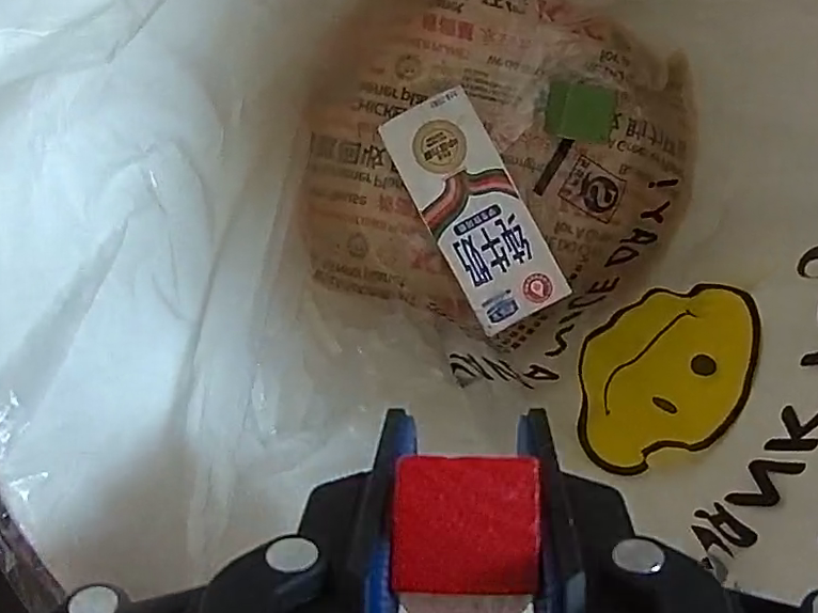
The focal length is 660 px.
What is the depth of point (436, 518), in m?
0.085
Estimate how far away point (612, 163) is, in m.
0.357
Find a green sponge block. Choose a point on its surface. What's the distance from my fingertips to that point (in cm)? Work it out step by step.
Where the fingertips would meet: pixel (471, 442), depth: about 13.1 cm
Green sponge block: pixel (580, 109), depth: about 35.1 cm
Ahead = object depth - fingertip depth = 35.1 - 13.1 = 22.0 cm
Right of the fingertips: about 6.0 cm
Down from the fingertips: about -12.4 cm
Total distance = sqrt(ahead^2 + right^2 + down^2) = sqrt(22.0^2 + 6.0^2 + (-12.4)^2) = 26.0 cm
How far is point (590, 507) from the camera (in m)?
0.090
